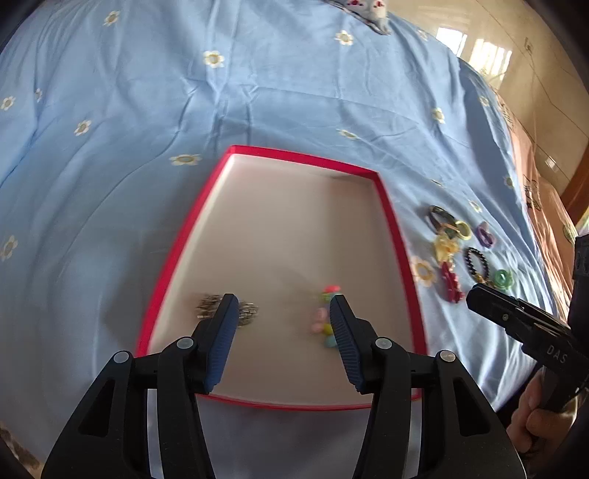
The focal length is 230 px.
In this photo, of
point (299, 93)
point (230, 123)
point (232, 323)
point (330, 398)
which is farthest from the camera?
point (299, 93)

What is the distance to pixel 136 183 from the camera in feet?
0.745

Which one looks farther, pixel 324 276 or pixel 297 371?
pixel 324 276

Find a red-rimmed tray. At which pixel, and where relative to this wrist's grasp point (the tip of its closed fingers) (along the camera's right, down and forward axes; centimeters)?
(388, 217), offset (12.5, -6.4, 11.8)

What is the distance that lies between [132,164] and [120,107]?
0.233 meters

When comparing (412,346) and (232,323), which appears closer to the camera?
(232,323)

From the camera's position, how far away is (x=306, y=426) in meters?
0.117

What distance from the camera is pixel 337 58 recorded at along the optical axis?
1.312 feet

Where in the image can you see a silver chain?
[206, 307]

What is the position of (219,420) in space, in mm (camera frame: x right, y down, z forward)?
(-44, 121, 115)

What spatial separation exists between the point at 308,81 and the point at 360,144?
7.81 inches

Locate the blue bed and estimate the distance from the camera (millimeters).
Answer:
(147, 110), 345 millimeters

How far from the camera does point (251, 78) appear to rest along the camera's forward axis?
1.268 ft

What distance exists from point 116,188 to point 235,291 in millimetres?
195

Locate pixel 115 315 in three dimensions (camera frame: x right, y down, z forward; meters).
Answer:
(-0.138, 0.060, 0.140)

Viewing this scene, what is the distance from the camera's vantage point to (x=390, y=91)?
43.7 centimetres

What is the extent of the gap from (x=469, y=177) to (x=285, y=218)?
600 mm

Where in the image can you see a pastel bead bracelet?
[324,317]

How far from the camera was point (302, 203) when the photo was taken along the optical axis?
267mm

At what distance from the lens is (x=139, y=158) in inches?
10.89

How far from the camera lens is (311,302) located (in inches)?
7.43
